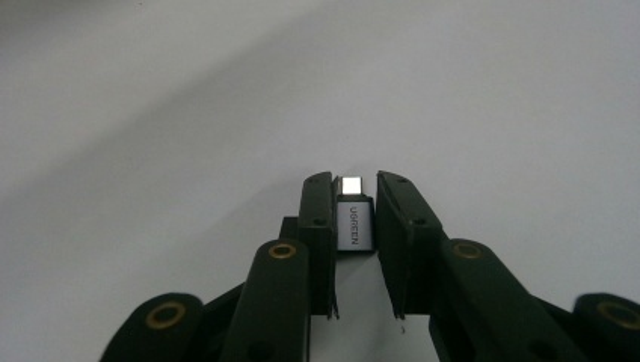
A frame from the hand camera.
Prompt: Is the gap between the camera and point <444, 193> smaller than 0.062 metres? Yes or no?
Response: no

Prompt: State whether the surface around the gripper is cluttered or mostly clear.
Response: Mostly clear.

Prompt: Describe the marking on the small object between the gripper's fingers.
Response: It has the word UGREEN printed in dark letters along its grey body.

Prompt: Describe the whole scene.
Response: A black gripper with brass-coloured rings at its joints reaches in from the bottom of the view. Its two fingers are on either side of a small grey adapter with a shiny metal connector. The background is a plain, pale grey surface with soft shadows.

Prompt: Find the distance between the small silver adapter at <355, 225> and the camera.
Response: approximately 0.091 metres

